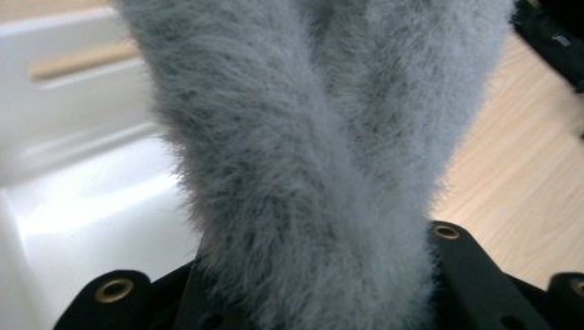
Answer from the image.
[request] At which pixel can you see the glaring white bin, and how far away, in centimeters? Answer absent if you can't see it.
[reply] <81, 200>, 21 cm
[request] Is pixel <28, 91> less than 7 cm from the camera?
[reply] no
